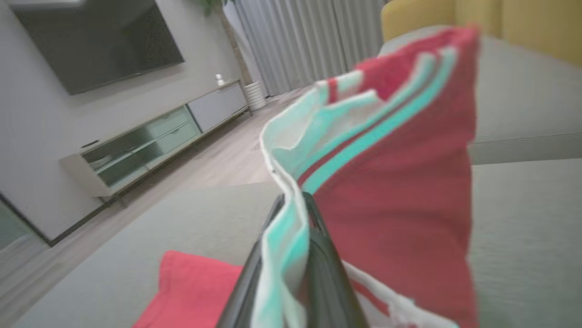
From this vantage point, how far off is the surface at x=194, y=169?

1.92 meters

From this vantage point, how far off is the surface at x=485, y=228?

0.19 meters

From this vantage point, how far off is the surface at x=77, y=215?

1.56 meters

From this vantage point, how far off is the surface at x=183, y=128?

2.16 meters

From this vantage point, how far off is the surface at x=183, y=176?

1.85 meters

From this vantage point, how far off is the surface at x=354, y=52?

3.06 meters

What's the z-distance of the surface at x=93, y=65 from the camera?

1.61 meters

How far is the surface at x=93, y=65 located from the surface at x=77, y=215?

1.11 meters

